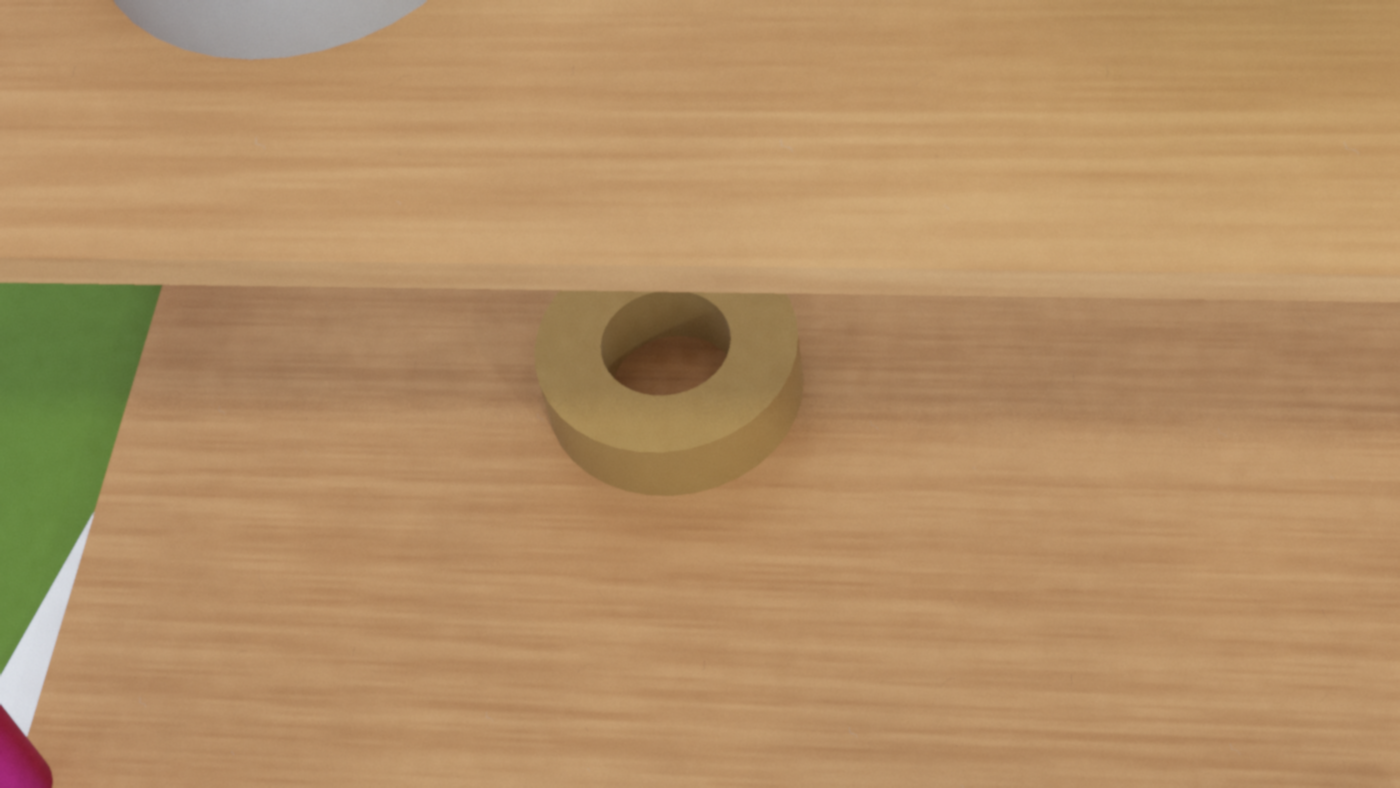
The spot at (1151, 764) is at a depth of 0.487 meters.
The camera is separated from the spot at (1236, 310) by 0.555 meters.
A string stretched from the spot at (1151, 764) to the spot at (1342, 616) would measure 0.058 meters.
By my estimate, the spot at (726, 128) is 0.343 meters from the camera.
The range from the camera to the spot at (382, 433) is 0.561 meters.
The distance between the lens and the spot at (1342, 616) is 0.503 meters.
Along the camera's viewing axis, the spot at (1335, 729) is 0.487 meters out.
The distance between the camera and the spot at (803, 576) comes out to 0.524 meters.
